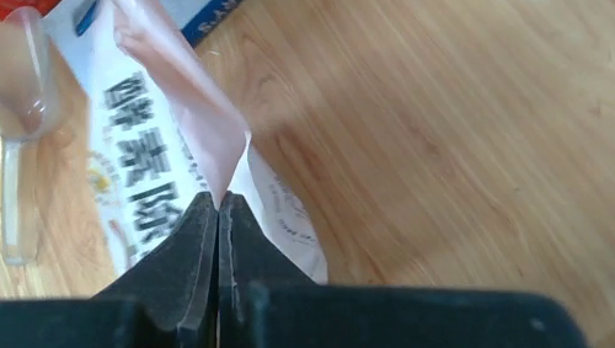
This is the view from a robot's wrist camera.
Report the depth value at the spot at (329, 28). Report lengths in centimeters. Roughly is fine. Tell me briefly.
The camera sees the spot at (329, 28) at a depth of 40 centimeters.
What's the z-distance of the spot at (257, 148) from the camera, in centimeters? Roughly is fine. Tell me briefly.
The distance from the camera to the spot at (257, 148) is 41 centimeters.
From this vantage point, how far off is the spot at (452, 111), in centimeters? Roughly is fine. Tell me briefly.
The camera sees the spot at (452, 111) at a depth of 38 centimeters.
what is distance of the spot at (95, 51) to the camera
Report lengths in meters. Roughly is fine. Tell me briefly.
From the viewpoint of this photo, the spot at (95, 51) is 0.41 meters away.
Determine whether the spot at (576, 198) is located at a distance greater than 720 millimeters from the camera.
no
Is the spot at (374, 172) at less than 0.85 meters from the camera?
yes
